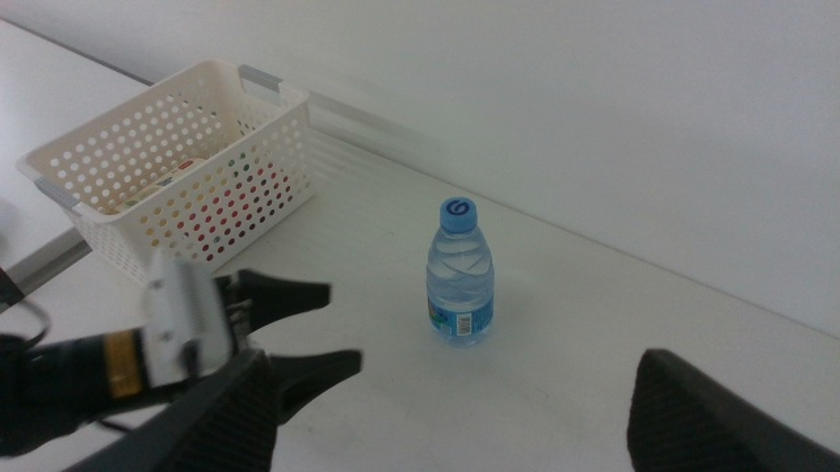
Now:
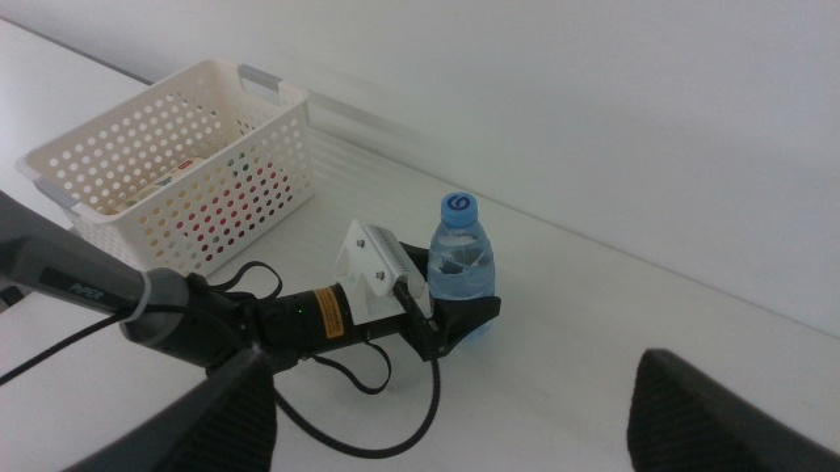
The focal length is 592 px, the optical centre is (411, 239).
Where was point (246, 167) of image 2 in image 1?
[246, 167]
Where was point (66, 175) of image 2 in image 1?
[67, 174]
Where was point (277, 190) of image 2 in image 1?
[278, 190]
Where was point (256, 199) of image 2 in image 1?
[257, 200]
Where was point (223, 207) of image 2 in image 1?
[224, 207]
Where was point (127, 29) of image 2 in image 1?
[128, 30]
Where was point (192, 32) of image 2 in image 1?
[192, 32]
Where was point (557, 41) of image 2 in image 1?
[557, 42]
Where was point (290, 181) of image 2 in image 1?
[291, 181]
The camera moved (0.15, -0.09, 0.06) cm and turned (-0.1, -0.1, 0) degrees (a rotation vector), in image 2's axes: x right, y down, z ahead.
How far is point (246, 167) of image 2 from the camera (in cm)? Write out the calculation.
Match in image 1: (246, 167)
Lens distortion: small
Without the rotation = (246, 167) rotated by (0.1, 0.1, 0) degrees = (247, 166)
Parallax in x = 247 − 246 = 1 px, too small to triangulate
Depth by eye ≈ 64.1 cm
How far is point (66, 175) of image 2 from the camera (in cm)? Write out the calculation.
Match in image 1: (67, 174)
Lens distortion: small
Without the rotation = (67, 174) rotated by (0.1, 0.1, 0) degrees = (68, 173)
Parallax in x = 68 − 66 = 2 px, too small to triangulate
Depth by eye ≈ 65.6 cm
